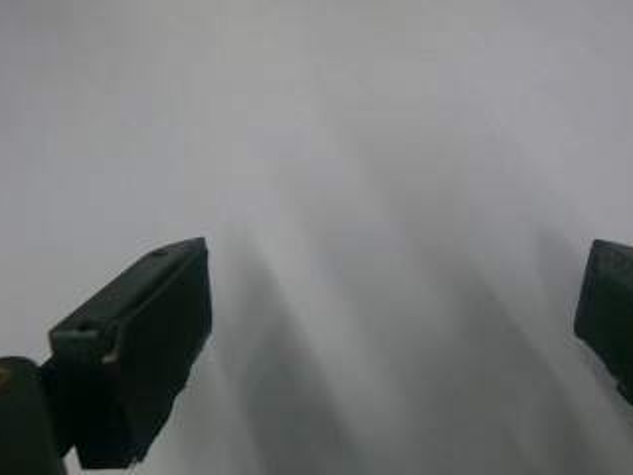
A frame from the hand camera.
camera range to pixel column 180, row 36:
17.0 cm.
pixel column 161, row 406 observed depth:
7.3 cm.
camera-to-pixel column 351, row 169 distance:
13.8 cm.
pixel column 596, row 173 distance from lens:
12.8 cm.
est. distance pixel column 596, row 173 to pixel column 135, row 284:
13.3 cm.
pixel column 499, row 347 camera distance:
11.1 cm.
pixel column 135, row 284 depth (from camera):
7.2 cm.
